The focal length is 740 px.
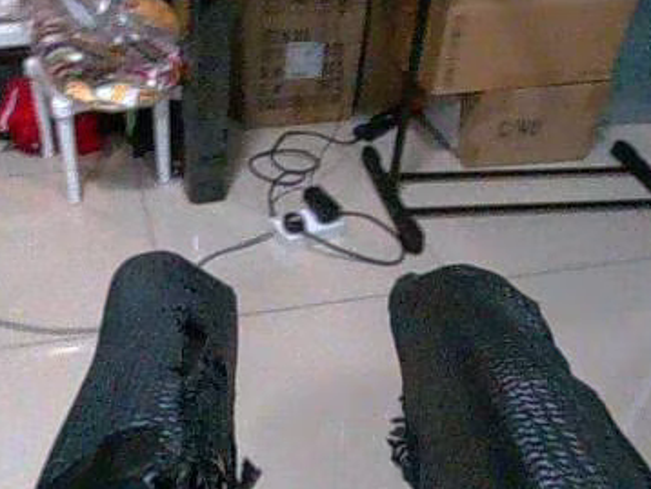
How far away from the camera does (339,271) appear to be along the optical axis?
54.74 inches

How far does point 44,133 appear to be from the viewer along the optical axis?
1551 millimetres

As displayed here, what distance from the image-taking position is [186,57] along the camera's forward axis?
1.370 metres

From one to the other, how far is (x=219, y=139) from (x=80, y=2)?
1.230ft

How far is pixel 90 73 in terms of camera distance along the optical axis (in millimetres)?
1324

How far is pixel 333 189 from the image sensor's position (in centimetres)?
159.7

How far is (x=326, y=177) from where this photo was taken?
1632 mm

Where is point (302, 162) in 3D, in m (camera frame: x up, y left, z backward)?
(0.184, 0.053, -1.671)

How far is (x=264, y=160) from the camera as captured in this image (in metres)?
1.666

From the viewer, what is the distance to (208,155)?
147.4 cm

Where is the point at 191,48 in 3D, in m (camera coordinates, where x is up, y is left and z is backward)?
(0.361, 0.246, -1.337)

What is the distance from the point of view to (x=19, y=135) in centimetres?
155.6

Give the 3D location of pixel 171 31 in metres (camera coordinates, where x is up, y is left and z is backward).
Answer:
(0.401, 0.290, -1.366)
